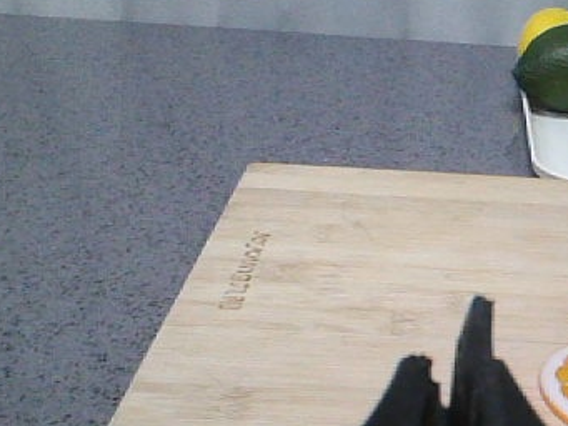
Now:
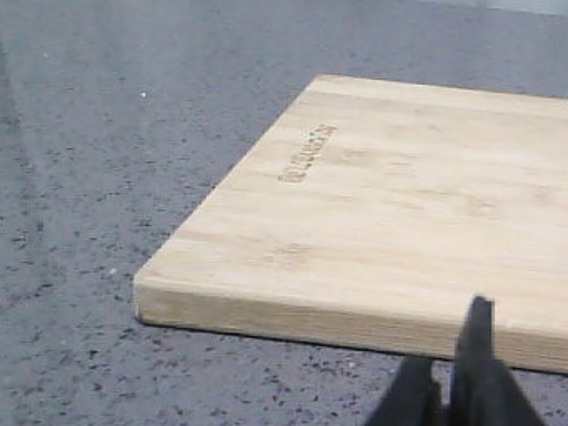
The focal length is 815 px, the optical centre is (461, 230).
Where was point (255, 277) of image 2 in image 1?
out of view
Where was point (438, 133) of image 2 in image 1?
[363, 232]
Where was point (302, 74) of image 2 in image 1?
[234, 150]
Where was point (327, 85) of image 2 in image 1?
[258, 178]
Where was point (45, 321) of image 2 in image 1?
out of view
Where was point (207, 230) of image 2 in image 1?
[159, 379]
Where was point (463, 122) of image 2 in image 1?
[386, 215]
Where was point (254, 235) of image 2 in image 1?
[201, 380]
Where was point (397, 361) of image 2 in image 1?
out of view
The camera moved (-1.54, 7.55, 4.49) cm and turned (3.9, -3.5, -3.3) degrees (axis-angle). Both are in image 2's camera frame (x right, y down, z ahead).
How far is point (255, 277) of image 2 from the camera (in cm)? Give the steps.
Same point in image 1: out of view, so can't triangulate
Depth by eye ≈ 26.2 cm
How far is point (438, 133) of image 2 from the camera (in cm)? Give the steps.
Same point in image 1: (363, 232)
Lens distortion: small
Corrected for the turn = (363, 232) rotated by (-3.9, 3.5, 3.3) degrees = (411, 283)
Shift in y = 283 − 133 = 150 px
Pixels from centre = 283 − 230 = 53 px
Depth = (focal length × move down − pixels from centre × move ahead) ÷ shift = (815 × 7.55 − 53 × 4.49) ÷ 150 = (6153.25 − 237.97) ÷ 150 = 5915.28 ÷ 150 = 39.4 cm
